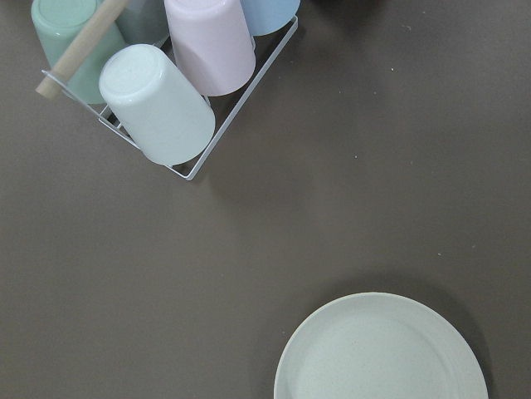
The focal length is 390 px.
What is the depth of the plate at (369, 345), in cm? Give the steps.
Real size ~ 17.5 cm
Edge pixels: (286, 345), (468, 345)
Apparent size = 468 - 286 = 182 px
Depth = focal length * real size / apparent size = 390 * 17.5 / 182 = 37.5 cm
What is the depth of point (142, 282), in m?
0.428
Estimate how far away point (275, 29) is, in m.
0.369
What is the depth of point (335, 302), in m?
0.383
